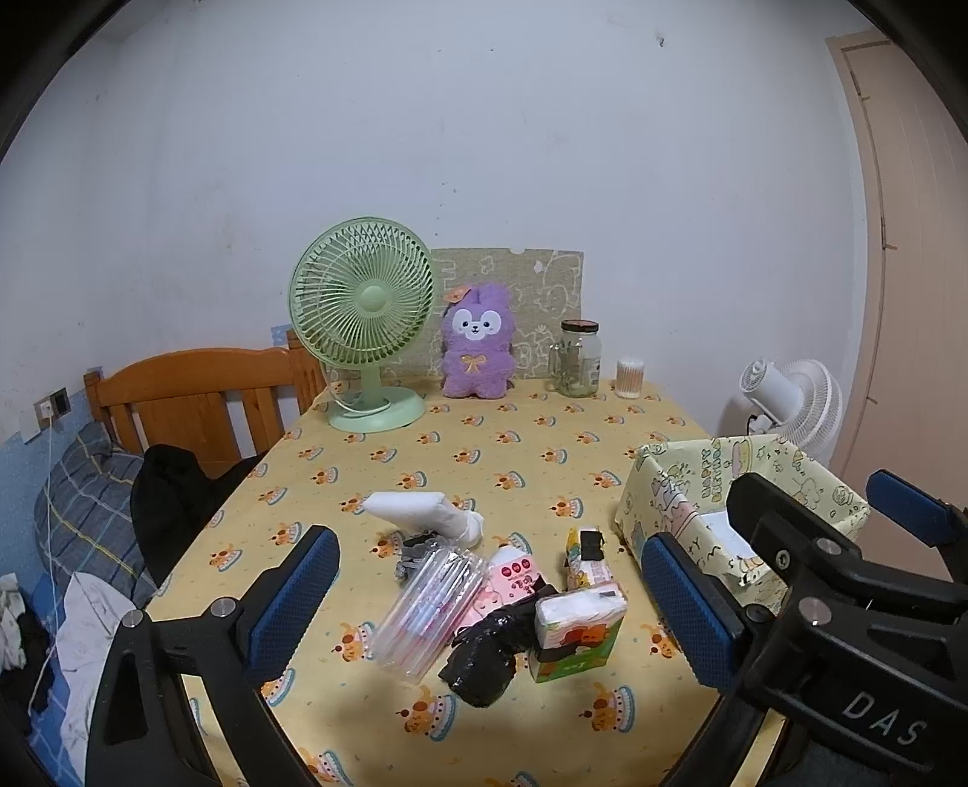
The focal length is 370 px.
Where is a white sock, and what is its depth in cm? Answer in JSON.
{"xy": [424, 512], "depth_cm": 27.7}
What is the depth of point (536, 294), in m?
0.747
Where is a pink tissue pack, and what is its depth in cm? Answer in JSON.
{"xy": [515, 572], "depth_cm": 28.5}
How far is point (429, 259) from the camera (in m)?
0.509
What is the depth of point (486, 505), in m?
0.407
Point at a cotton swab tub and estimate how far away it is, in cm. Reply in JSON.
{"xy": [630, 379], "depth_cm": 69.7}
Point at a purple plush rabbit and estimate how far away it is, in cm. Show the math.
Position in the image: (478, 342)
Opposite edges: (443, 341), (510, 341)
Size in the image = 510 - 443 = 67 px
Actual size ~ 12.8 cm
Depth = focal length * actual size / size in the image = 370 * 12.8 / 67 = 70.7 cm
